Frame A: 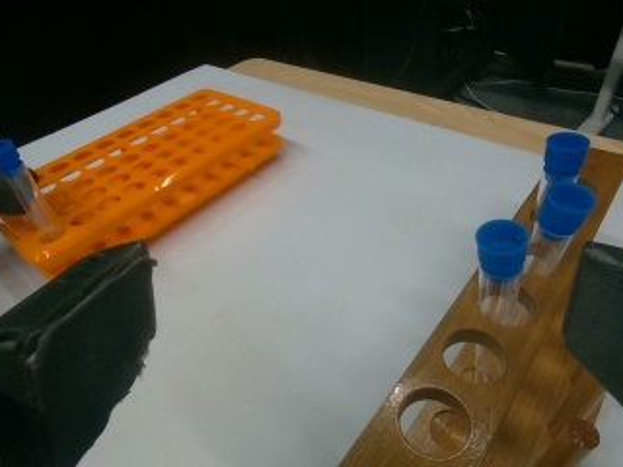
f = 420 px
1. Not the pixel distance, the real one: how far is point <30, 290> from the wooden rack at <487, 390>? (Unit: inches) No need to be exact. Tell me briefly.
Close to 13 inches.
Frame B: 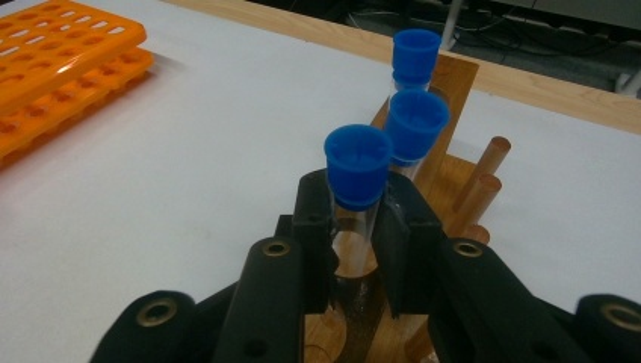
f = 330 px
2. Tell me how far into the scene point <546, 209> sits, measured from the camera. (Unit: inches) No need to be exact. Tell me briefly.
Around 9 inches.
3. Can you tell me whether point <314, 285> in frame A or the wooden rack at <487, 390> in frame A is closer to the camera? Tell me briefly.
The wooden rack at <487, 390> in frame A, it seems.
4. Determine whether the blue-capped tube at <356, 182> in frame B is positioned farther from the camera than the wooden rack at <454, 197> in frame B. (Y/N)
N
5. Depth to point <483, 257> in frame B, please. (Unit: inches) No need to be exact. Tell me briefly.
It's roughly 3 inches from the lens.
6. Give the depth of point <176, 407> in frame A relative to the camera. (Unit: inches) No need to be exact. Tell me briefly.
Point <176, 407> in frame A sits about 9 inches away.
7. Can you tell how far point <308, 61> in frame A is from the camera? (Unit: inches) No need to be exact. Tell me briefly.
Looks like 65 inches.
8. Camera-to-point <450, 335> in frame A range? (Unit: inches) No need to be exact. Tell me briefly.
6 inches.
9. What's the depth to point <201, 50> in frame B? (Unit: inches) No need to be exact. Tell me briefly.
It's about 14 inches away.
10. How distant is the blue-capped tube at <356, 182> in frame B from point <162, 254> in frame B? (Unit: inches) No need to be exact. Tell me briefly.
Estimated: 7 inches.
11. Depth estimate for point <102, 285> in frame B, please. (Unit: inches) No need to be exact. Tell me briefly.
Maybe 7 inches.
